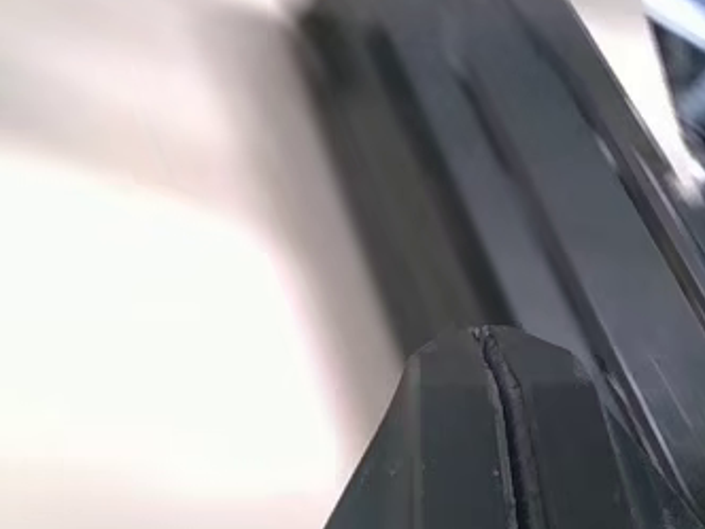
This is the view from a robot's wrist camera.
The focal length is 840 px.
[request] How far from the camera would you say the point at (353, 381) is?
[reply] About 15.7 centimeters
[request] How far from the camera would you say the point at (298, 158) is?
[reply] About 18.8 centimeters
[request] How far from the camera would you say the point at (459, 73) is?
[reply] About 18.4 centimeters
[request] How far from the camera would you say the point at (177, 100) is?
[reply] About 18.2 centimeters
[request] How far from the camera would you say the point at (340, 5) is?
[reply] About 19.5 centimeters
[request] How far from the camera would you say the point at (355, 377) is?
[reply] About 15.8 centimeters
